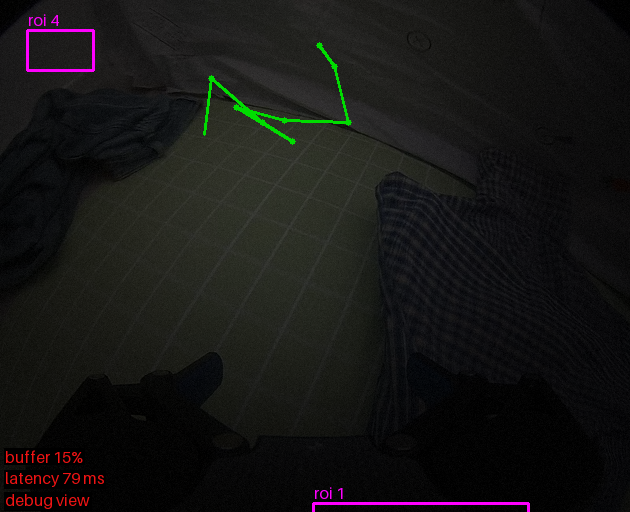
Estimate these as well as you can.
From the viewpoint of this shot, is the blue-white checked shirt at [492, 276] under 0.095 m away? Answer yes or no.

No

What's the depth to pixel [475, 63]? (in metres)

The distance between the camera and pixel [475, 63] comes out to 0.219 m.

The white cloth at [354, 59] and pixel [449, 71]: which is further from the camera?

Ranking the white cloth at [354, 59] and pixel [449, 71] by depth, the farther comes out as the white cloth at [354, 59].

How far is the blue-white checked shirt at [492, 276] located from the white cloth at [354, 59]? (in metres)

The 3D distance between the blue-white checked shirt at [492, 276] and the white cloth at [354, 59] comes to 0.303 m.

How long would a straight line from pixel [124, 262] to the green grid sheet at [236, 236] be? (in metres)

Taking depth into account, pixel [124, 262] and the green grid sheet at [236, 236] are 0.115 m apart.

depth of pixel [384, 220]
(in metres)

The distance between the camera and pixel [384, 220] comes out to 0.224 m.

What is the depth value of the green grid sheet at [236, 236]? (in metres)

The picture puts the green grid sheet at [236, 236] at a depth of 0.263 m.

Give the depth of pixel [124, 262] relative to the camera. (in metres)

From the lens, pixel [124, 262] is about 0.238 m away.

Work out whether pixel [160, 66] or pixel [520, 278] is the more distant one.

Of pixel [160, 66] and pixel [520, 278], the more distant from the viewpoint is pixel [160, 66].

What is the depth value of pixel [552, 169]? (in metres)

In camera coordinates, pixel [552, 169] has a depth of 0.271 m.

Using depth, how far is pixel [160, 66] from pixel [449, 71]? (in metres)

From pixel [160, 66] to pixel [449, 71] it is 0.464 m.

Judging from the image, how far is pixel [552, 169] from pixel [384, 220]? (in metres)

Straight-line distance, pixel [552, 169] to pixel [384, 220]: 0.286 m.

